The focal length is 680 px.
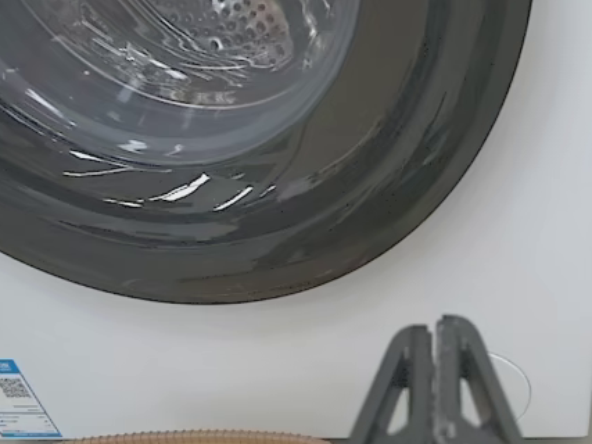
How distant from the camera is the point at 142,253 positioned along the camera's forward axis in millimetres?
506

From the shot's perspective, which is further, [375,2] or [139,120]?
[139,120]

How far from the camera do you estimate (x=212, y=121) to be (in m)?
0.477

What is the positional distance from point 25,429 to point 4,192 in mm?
288

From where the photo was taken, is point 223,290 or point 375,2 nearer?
point 375,2

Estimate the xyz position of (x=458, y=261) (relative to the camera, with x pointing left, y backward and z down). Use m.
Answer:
(-0.118, -0.485, 0.029)

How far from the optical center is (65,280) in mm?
579

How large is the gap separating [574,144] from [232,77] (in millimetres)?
232

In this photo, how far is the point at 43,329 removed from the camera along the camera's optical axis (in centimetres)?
61.6

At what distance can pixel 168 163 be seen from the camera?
0.488 metres

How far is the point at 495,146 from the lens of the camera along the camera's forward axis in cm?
43.1

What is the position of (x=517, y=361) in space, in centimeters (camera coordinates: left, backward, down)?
(-17.6, -52.2, 11.2)

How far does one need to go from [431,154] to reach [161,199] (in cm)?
19.4

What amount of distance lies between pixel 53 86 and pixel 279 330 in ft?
0.796

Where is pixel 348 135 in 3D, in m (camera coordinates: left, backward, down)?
(-0.033, -0.418, -0.053)

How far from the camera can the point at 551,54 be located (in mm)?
391

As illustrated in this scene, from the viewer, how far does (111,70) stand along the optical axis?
0.497 metres

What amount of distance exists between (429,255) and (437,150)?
11.1 cm

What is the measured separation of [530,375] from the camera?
52.7 centimetres

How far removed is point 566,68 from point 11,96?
37.2 cm
